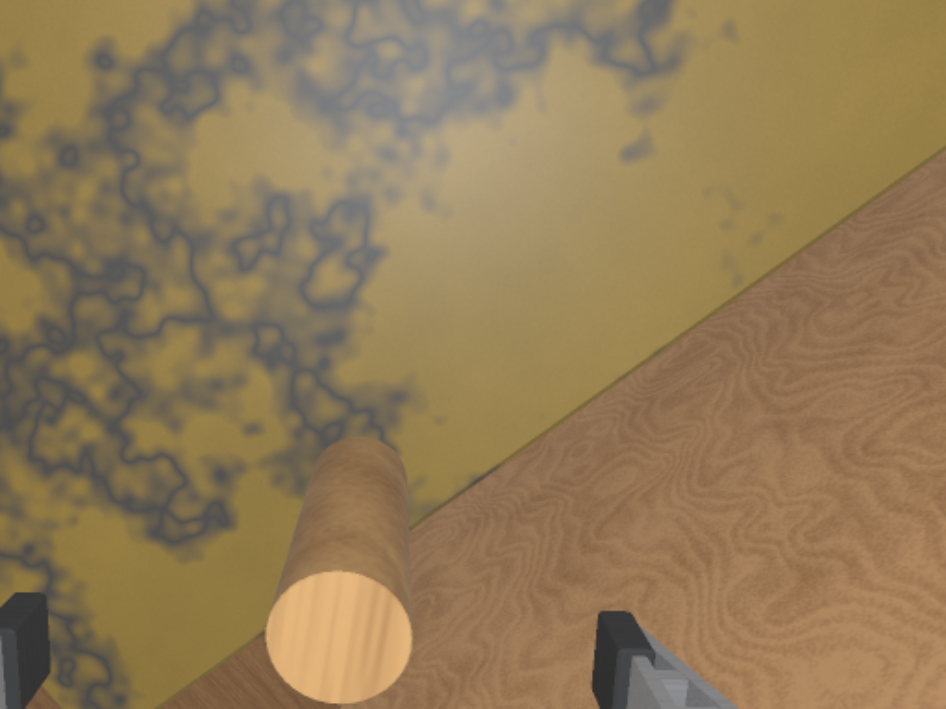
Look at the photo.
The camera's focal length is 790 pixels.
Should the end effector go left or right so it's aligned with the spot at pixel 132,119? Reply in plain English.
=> left
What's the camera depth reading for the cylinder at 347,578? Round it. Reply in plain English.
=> The depth is 16cm.
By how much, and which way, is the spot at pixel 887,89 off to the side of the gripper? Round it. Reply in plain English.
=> Probably 15cm to the right.
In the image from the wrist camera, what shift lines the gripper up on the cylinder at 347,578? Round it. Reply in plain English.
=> 0cm to the right and 1cm up to line up with the cylinder at 347,578.
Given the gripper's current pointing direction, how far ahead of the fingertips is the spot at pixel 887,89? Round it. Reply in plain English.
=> Estimated 9cm.
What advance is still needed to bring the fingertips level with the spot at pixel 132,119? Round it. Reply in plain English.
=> About 9cm.
